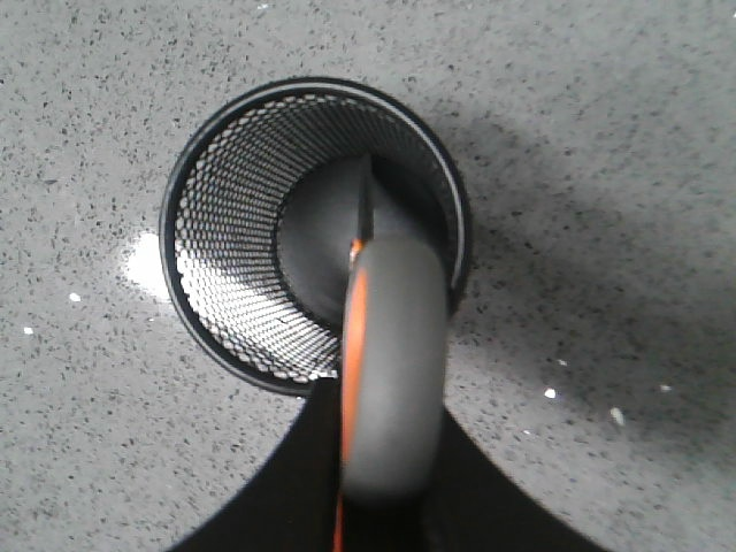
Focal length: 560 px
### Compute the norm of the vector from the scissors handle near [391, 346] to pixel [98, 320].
24.9 cm

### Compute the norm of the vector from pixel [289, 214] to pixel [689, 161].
17.1 cm

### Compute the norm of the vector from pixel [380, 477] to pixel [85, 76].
27.7 cm

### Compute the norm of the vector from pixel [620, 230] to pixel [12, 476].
30.6 cm

